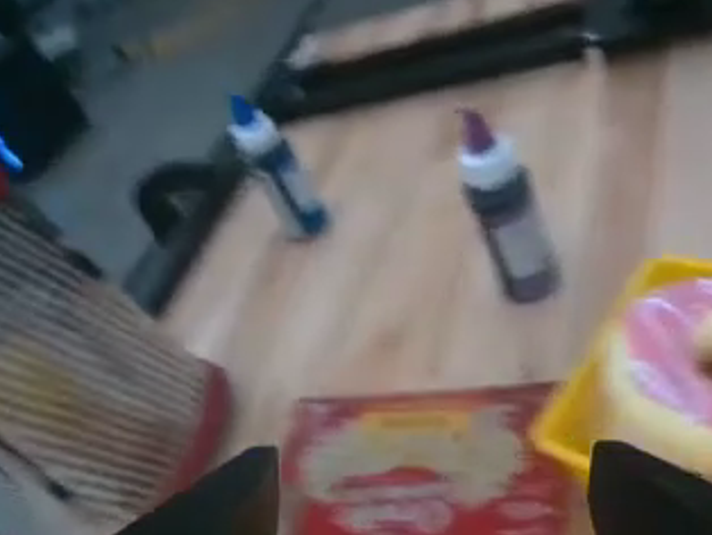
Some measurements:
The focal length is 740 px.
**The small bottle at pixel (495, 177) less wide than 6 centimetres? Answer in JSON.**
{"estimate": true}

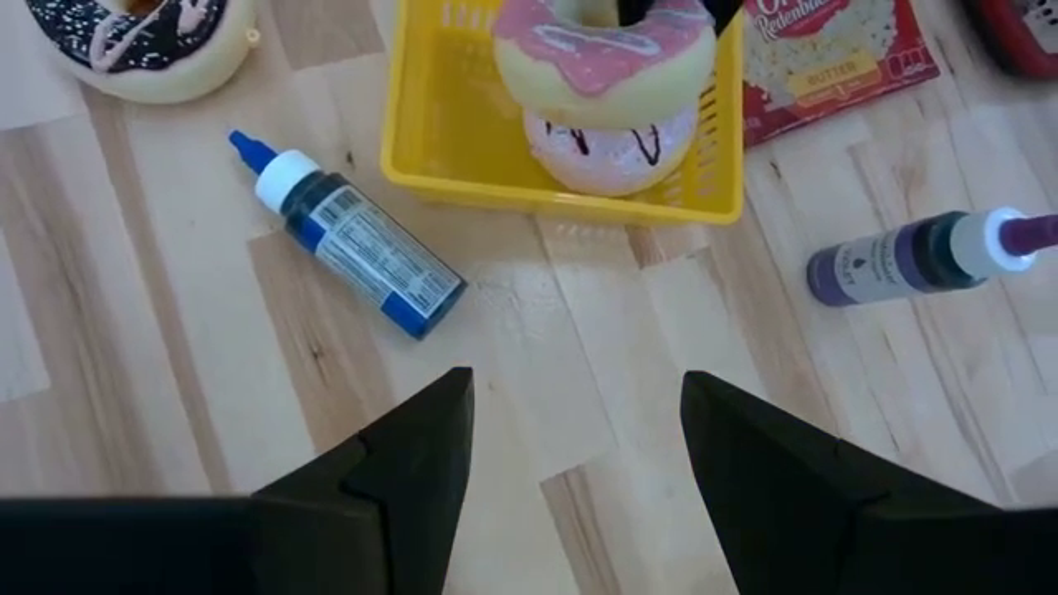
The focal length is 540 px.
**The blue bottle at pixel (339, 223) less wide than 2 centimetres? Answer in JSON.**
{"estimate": false}

